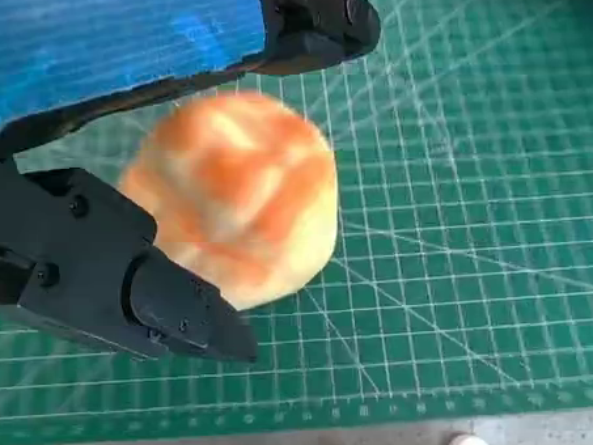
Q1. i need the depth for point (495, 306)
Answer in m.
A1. 0.188 m

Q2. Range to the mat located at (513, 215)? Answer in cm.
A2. 20.1 cm

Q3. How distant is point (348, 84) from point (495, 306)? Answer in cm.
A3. 10.8 cm

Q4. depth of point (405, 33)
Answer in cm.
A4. 23.2 cm

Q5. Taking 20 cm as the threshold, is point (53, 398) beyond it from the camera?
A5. no

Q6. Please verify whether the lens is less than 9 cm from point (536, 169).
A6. no

